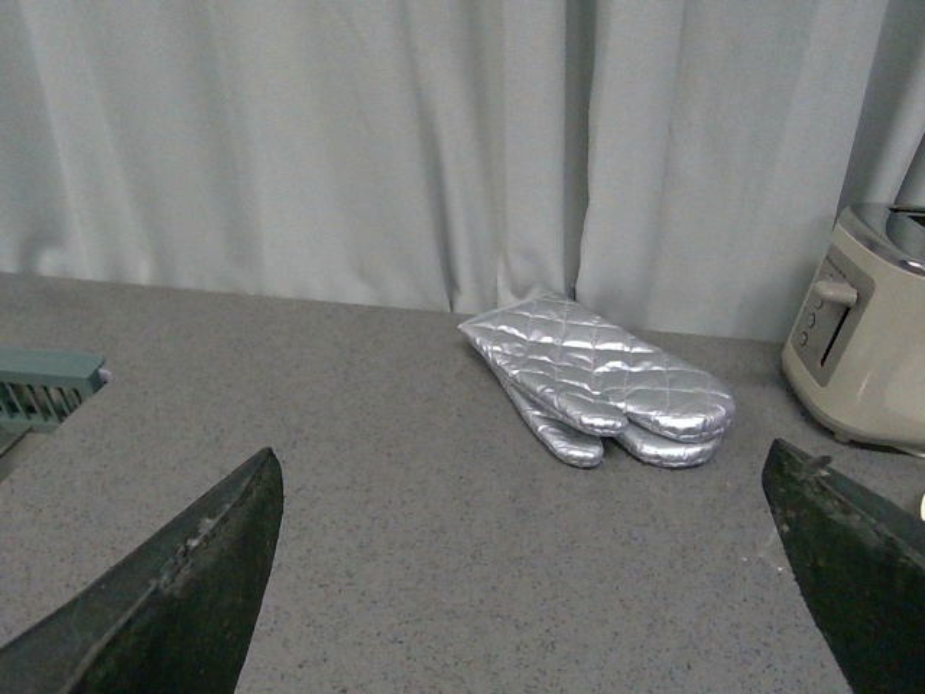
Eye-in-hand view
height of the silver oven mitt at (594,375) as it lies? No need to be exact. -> roughly 49 millimeters
